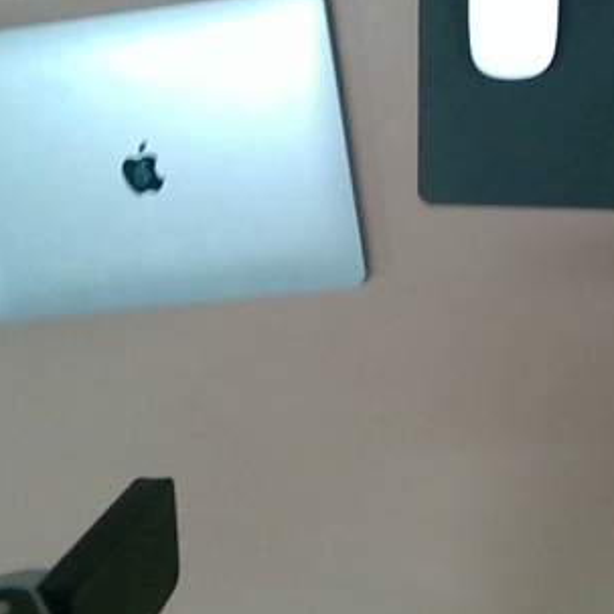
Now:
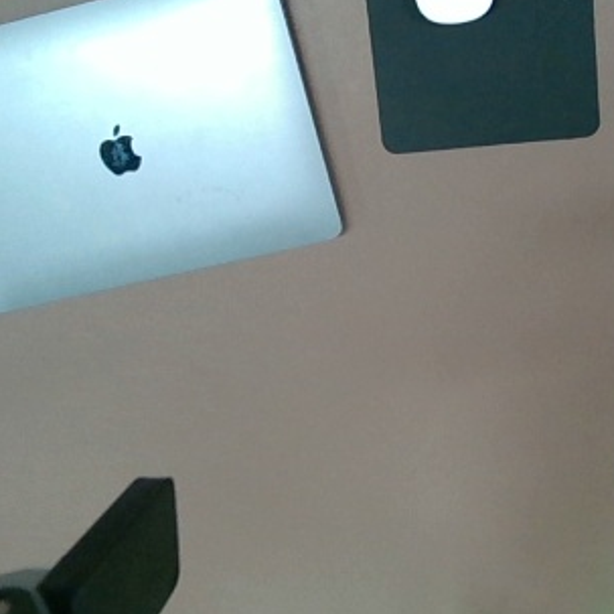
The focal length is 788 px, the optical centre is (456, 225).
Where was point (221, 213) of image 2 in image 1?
[241, 246]
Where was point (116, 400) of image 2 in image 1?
[108, 425]
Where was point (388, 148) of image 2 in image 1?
[423, 198]
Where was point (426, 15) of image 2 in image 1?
[480, 65]
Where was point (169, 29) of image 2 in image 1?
[209, 50]
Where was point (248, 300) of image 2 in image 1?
[258, 339]
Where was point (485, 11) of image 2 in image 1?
[542, 69]
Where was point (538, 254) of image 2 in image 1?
[568, 326]
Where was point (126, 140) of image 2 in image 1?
[150, 160]
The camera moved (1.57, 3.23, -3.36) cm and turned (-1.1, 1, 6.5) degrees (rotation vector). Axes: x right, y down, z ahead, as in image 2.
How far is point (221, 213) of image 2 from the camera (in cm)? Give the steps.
Same point in image 1: (241, 246)
Lens distortion: small
Without the rotation = (241, 246) rotated by (1.1, -1, -6.5) degrees = (229, 256)
Shift in y = 256 - 213 = 43 px
Pixels from centre = 256 - 225 = 31 px
Depth = (focal length * move down - pixels from centre * move ahead) / shift = (788 * 3.23 - 31 * (-3.36)) / 43 = (2545.24 - (-104.16)) / 43 = 2649.4 / 43 = 61.6 cm
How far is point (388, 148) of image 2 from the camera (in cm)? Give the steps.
Same point in image 1: (423, 198)
Lens distortion: small
Without the rotation = (423, 198) rotated by (1.1, -1, -6.5) degrees = (405, 188)
Shift in y = 188 - 148 = 40 px
Pixels from centre = 188 - 225 = -37 px
Depth = (focal length * move down - pixels from centre * move ahead) / shift = (788 * 3.23 - (-37) * (-3.36)) / 40 = (2545.24 - 124.32) / 40 = 2420.92 / 40 = 60.5 cm
